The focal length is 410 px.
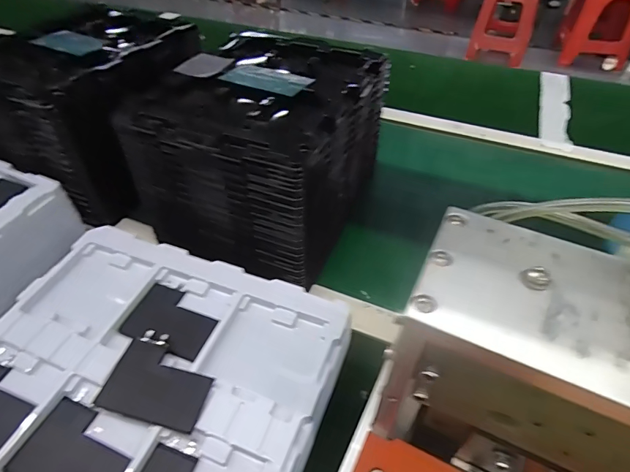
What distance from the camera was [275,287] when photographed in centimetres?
41.6

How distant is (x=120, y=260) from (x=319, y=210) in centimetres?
22.6

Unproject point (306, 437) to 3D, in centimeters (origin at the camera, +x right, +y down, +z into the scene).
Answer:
(-0.7, 16.2, 32.8)

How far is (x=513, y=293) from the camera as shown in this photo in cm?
18.7

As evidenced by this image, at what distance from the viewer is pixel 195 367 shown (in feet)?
1.172

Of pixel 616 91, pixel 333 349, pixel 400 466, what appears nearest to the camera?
pixel 400 466

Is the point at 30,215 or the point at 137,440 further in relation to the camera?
the point at 30,215

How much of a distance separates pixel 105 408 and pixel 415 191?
20.69 inches

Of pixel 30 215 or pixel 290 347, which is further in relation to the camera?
pixel 30 215

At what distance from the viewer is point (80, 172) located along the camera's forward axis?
19.65 inches

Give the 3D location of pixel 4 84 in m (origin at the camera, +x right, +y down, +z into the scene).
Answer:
(-0.339, -0.165, 0.438)

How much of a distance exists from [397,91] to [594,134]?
411 mm

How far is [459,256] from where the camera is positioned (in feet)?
0.664

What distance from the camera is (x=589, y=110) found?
858 mm

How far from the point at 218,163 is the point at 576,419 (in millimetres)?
340

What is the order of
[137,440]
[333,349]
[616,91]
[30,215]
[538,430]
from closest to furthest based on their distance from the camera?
[538,430], [137,440], [333,349], [30,215], [616,91]

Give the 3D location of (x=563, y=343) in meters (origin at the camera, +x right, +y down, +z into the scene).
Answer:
(0.102, 0.044, 0.170)

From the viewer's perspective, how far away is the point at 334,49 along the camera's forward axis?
53.9cm

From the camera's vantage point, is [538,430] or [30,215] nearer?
[538,430]

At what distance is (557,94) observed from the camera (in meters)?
0.816

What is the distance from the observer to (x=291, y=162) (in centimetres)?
35.5

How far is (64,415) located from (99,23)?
0.539 metres

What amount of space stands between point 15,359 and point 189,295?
16.2 centimetres
